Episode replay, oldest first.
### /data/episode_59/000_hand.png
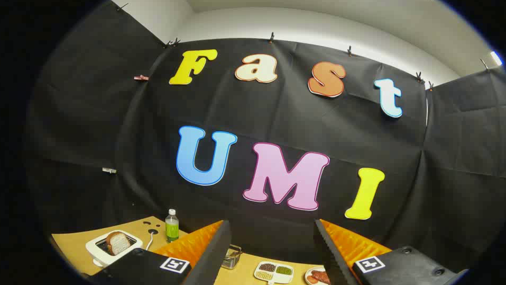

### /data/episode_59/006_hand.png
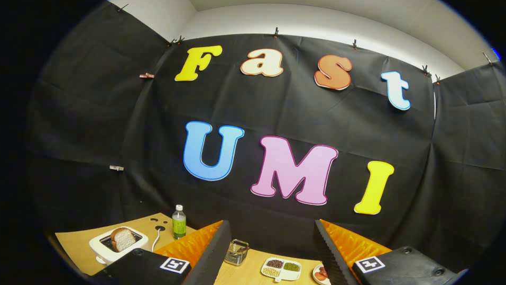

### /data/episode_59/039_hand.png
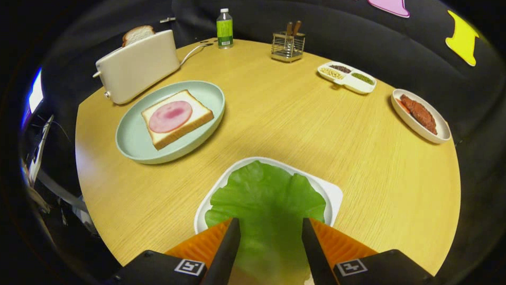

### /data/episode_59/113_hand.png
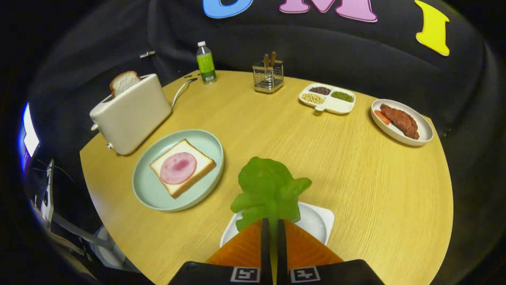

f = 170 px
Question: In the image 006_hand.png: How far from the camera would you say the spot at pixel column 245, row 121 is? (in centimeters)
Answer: The spot at pixel column 245, row 121 sits about 80.4 centimetres away.

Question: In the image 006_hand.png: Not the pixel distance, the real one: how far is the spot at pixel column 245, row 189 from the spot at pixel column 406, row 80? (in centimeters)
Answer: About 111.0 centimetres.

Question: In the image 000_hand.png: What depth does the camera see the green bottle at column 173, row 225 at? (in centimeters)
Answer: The camera is 59.3 centimetres from the green bottle at column 173, row 225.

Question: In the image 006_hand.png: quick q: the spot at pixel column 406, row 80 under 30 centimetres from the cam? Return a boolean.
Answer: False

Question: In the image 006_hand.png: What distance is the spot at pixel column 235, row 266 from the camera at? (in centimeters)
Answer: 50.2 centimetres.

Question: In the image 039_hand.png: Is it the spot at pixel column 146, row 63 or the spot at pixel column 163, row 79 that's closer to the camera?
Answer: The spot at pixel column 146, row 63, by the look of it.

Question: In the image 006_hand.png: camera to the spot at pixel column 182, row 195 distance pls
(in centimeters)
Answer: Looks like 83.4 centimetres.

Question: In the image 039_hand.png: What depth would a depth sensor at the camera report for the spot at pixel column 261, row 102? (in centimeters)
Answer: 33.1 centimetres or so.

